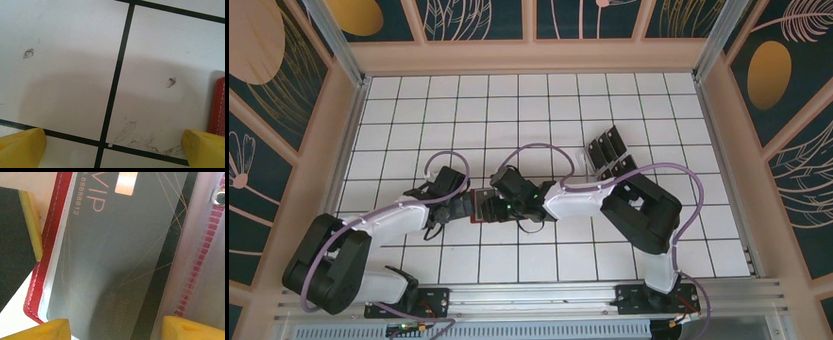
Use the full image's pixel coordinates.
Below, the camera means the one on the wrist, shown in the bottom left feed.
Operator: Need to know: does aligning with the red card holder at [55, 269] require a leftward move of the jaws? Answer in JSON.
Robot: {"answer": true}
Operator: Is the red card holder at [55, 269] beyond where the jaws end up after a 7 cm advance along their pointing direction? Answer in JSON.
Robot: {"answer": false}
